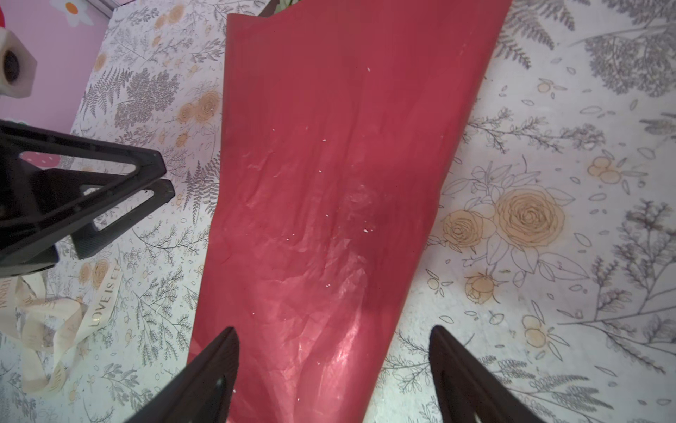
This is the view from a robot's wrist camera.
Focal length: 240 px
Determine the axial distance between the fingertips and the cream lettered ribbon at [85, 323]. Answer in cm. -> 14.0
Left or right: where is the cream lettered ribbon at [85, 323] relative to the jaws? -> left
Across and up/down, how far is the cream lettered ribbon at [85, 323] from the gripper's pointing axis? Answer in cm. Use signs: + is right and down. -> (-30.1, 16.4)
